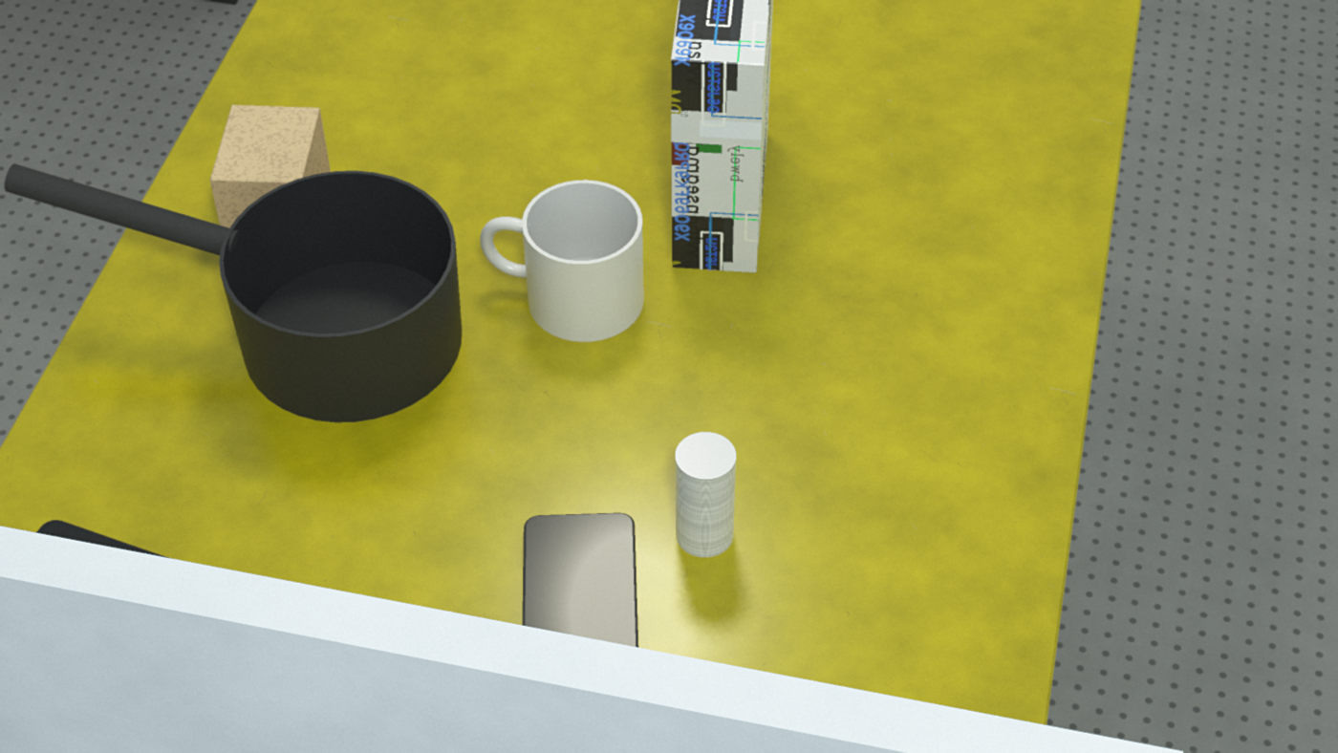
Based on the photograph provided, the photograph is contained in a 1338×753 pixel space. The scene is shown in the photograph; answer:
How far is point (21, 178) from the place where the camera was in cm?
153.7

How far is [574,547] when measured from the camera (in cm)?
145.3

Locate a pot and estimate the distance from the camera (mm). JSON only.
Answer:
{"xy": [317, 284], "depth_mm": 1628}

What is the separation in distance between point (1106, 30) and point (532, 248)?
0.599m

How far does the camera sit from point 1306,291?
8.326 feet

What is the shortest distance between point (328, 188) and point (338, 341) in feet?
0.545

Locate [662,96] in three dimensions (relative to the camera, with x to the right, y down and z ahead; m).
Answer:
(-0.005, -0.236, 1.779)

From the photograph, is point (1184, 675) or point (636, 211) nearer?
point (636, 211)

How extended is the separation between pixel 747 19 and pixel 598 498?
0.360 metres

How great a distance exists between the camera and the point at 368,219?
1611 mm

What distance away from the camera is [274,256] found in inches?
63.10

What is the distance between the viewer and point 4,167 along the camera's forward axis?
2694 mm

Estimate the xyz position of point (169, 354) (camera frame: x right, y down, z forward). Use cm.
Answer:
(-37.5, -1.6, 158.5)

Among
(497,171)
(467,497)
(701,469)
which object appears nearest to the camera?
(701,469)

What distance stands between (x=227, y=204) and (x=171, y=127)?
1.171 m

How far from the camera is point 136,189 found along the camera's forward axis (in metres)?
2.666

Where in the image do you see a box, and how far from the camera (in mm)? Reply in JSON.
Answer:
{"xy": [719, 131], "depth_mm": 1534}

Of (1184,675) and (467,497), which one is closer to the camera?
(467,497)

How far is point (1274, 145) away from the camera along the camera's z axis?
2.711m
